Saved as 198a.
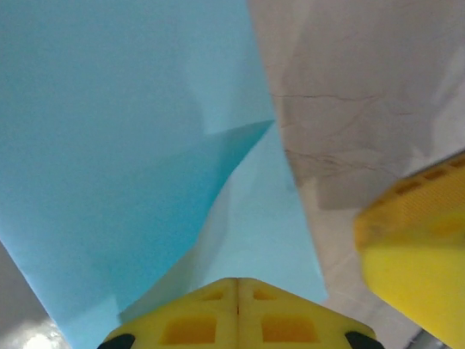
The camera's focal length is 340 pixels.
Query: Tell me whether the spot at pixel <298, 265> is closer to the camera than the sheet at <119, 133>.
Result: No
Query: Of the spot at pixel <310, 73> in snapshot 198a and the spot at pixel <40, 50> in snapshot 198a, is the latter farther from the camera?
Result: No
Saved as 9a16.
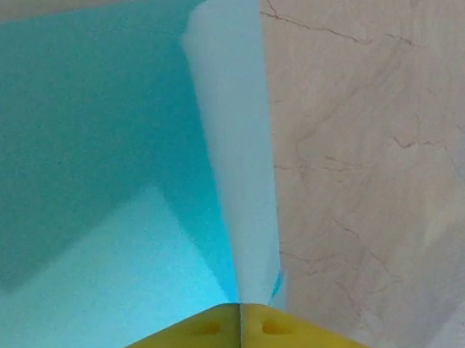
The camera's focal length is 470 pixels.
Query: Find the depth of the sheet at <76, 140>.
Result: 11.0 centimetres
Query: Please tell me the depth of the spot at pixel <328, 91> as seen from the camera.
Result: 18.0 centimetres
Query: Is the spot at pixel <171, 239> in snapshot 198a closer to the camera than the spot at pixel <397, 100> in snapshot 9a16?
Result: Yes
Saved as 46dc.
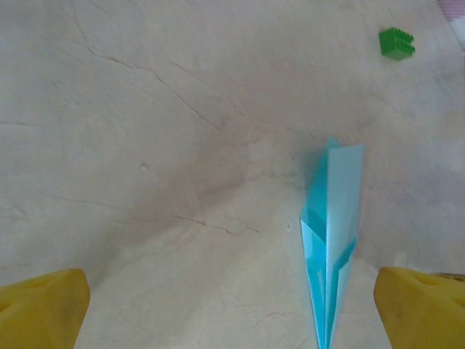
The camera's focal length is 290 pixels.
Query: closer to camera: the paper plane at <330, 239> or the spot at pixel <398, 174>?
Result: The paper plane at <330, 239>
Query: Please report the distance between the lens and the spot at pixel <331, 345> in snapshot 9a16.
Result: 7.4 centimetres
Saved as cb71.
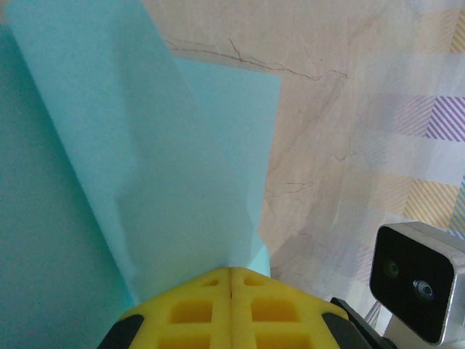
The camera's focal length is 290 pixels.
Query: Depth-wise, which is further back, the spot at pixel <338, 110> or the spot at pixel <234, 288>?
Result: The spot at pixel <338, 110>
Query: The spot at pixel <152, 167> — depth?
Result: 7.0 centimetres
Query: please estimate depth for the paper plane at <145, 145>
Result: 6.8 centimetres
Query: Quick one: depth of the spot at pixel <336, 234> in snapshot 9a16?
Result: 21.3 centimetres
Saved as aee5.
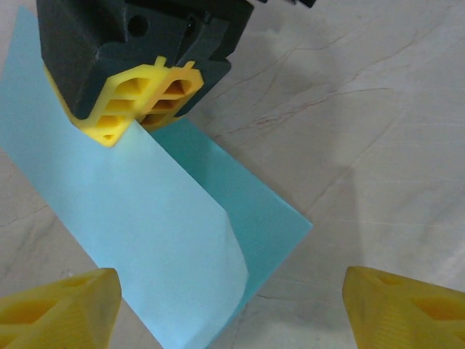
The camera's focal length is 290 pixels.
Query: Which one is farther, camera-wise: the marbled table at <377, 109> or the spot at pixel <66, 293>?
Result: The marbled table at <377, 109>
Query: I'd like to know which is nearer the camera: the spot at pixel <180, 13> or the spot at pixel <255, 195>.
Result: The spot at pixel <180, 13>
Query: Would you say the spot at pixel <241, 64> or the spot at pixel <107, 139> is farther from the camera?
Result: The spot at pixel <241, 64>
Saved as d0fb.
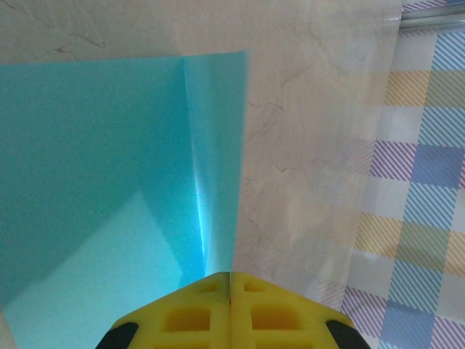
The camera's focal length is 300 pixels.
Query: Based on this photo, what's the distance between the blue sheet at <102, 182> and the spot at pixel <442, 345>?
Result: 73.5 centimetres
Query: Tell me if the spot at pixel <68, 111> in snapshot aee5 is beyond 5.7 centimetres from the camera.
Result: Yes
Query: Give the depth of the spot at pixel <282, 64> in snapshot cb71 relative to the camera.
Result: 10.8 centimetres
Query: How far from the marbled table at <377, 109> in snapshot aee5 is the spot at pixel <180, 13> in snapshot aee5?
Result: 11.7 centimetres
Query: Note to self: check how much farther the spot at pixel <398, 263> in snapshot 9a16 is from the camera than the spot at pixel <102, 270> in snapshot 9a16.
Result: 14.7 centimetres
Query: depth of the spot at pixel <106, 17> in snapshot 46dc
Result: 16.1 centimetres
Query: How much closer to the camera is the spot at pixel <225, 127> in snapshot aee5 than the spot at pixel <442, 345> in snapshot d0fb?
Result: 41.9 centimetres
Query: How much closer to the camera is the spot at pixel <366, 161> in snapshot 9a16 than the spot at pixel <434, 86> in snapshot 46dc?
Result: 31.9 centimetres
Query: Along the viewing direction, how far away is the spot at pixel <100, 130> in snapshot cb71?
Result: 5.9 centimetres
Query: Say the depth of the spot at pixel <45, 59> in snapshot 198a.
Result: 9.0 centimetres
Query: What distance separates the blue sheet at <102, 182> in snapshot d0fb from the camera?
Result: 11.8 centimetres
